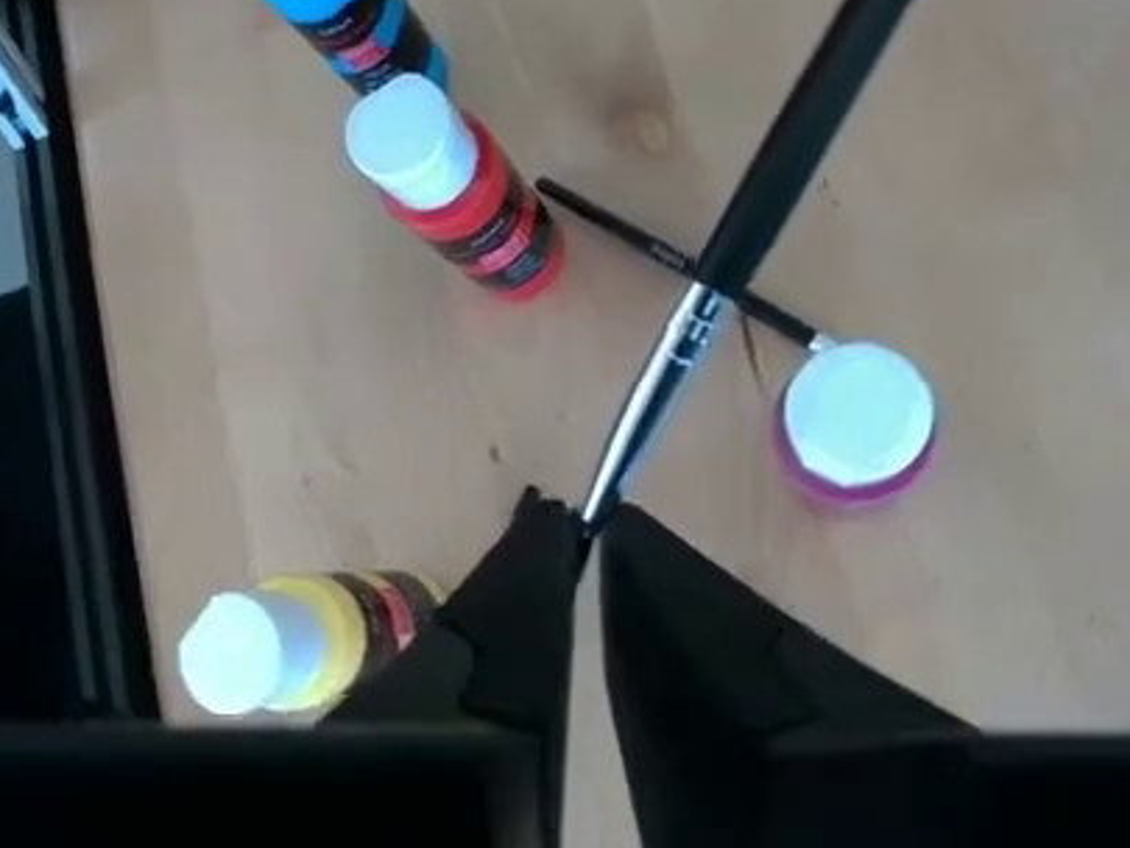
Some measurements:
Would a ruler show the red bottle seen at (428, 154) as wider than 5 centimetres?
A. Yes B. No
B

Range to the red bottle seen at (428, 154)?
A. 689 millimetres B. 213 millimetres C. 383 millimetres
B

